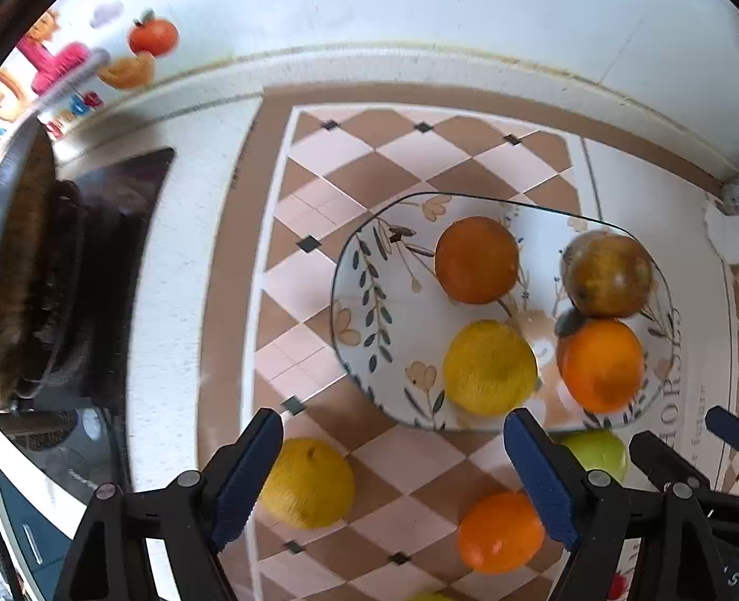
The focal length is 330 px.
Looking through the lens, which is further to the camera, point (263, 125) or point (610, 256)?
point (263, 125)

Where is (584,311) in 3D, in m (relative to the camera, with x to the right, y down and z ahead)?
(0.149, 0.005, 0.190)

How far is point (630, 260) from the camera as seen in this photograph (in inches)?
6.22

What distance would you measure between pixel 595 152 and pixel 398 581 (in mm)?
433

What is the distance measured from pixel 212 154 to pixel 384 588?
41.5 centimetres

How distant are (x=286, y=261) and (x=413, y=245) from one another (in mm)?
95

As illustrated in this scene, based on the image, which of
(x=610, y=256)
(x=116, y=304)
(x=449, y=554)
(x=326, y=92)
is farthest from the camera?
(x=326, y=92)

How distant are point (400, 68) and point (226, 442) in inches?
14.04

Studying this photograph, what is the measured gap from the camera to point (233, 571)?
0.191 m

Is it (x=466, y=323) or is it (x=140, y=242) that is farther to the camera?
(x=140, y=242)

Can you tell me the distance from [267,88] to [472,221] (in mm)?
262

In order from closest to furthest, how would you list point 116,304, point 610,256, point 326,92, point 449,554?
point 610,256
point 449,554
point 116,304
point 326,92

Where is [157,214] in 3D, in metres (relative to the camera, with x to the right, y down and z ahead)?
(-0.207, -0.086, 0.260)

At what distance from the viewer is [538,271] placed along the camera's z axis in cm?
21.8

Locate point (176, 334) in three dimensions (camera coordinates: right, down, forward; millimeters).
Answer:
(-162, 25, 235)

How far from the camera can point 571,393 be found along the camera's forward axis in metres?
0.180

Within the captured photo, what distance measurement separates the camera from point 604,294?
168 mm

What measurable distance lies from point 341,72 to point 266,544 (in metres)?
0.423

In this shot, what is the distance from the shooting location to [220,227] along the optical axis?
25.0cm

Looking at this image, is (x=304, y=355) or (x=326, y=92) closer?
(x=304, y=355)

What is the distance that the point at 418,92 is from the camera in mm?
266

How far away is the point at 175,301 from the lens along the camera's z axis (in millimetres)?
241

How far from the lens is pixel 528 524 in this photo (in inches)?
5.90
